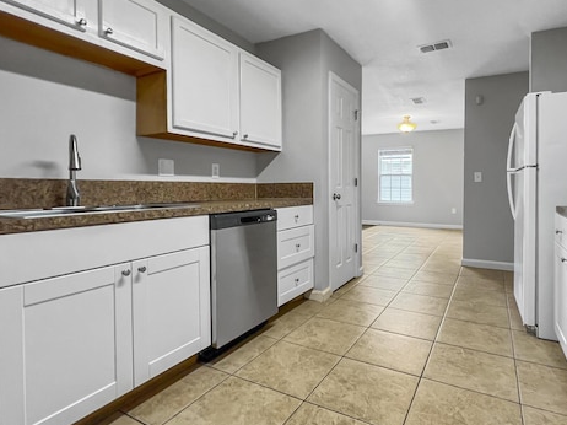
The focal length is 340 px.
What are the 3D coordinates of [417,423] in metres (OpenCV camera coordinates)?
(0.58, 0.90, 1.41)

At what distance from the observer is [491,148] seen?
13.7ft

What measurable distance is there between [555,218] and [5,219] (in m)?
2.81

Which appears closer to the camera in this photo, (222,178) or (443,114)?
(222,178)

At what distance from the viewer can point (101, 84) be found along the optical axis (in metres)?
2.14

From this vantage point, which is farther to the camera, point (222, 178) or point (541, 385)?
point (222, 178)

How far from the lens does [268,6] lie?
8.73 feet

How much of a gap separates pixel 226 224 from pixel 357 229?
79.2 inches

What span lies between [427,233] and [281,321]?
18.3 feet

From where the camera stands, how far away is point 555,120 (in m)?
2.05

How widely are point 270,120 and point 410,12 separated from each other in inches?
55.8

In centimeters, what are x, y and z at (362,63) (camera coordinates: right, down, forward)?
(89, -165, 377)

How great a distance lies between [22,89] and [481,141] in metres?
4.53

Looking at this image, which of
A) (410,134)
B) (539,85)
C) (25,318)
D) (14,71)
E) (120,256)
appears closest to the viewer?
(25,318)

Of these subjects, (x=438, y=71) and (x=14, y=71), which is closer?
(x=14, y=71)

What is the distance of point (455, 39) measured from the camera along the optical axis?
317 cm

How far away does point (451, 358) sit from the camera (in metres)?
1.95

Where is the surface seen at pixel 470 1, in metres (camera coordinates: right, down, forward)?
(1.42, -1.59, 2.51)

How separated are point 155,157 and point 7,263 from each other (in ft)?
4.50

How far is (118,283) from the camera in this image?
1.49 meters

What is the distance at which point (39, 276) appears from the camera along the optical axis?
1.25m

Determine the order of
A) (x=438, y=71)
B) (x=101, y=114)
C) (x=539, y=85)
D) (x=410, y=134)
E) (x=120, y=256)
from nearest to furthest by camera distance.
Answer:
(x=120, y=256), (x=101, y=114), (x=539, y=85), (x=438, y=71), (x=410, y=134)

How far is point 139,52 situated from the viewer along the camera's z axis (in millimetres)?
1996
